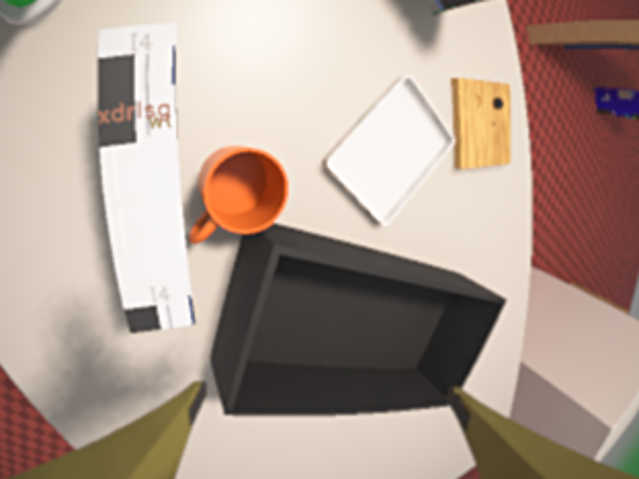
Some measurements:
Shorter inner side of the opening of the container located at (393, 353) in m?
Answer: 0.183
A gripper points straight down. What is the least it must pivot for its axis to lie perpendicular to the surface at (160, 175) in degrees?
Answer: 0
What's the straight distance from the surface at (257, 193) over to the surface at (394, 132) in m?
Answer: 0.198
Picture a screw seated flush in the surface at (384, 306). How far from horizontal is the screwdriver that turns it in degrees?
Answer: 90
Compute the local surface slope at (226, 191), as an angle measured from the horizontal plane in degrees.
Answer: 0
